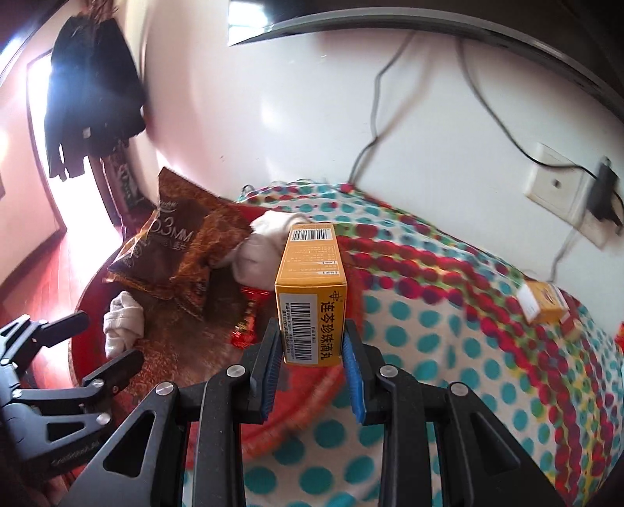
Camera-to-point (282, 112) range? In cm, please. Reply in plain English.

The depth is 42.9cm.

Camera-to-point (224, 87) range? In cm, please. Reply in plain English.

The depth is 47.9cm.

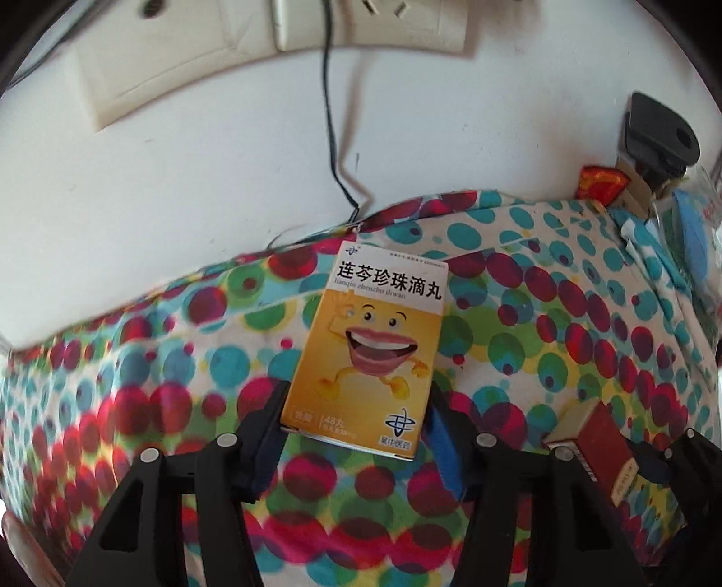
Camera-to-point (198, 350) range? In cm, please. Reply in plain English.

The depth is 13.8cm.

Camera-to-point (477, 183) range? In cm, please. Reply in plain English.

The depth is 17.7cm.

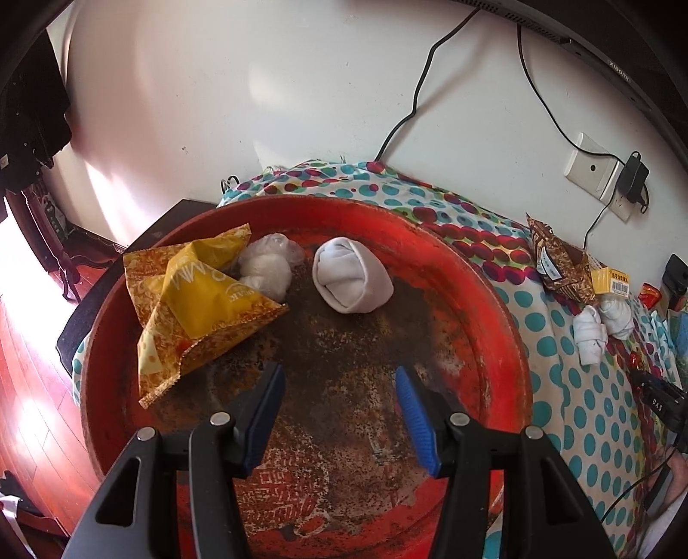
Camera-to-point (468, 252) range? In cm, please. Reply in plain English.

The depth is 28.5cm.

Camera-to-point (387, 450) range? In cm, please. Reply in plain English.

The depth is 14.8cm.

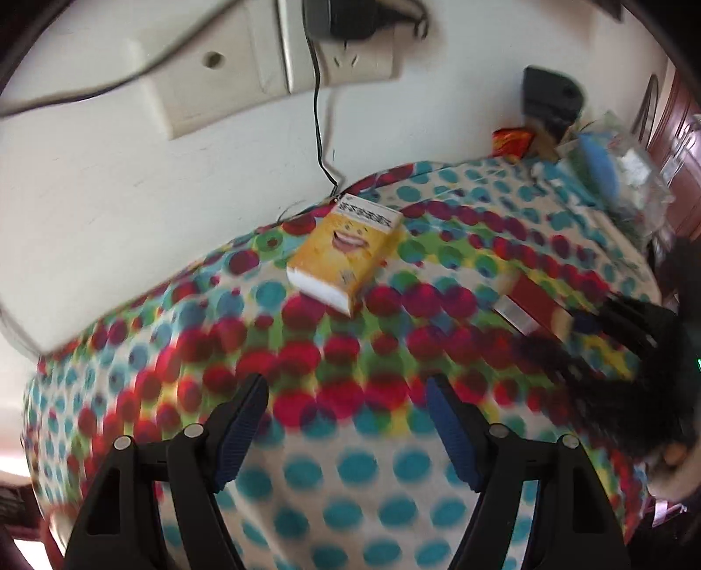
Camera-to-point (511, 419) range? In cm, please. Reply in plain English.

The depth is 15.3cm.

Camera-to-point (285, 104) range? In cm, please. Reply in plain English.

The depth is 14.9cm.

